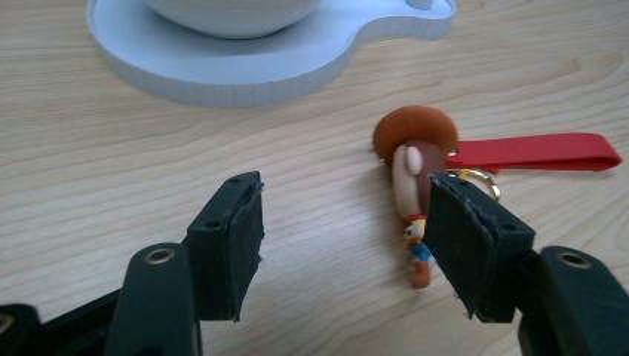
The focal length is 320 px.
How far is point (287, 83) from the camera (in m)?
0.177
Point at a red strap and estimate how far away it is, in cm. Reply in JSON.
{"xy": [577, 152], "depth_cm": 17.0}
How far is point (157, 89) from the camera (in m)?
0.170
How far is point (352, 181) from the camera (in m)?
0.155
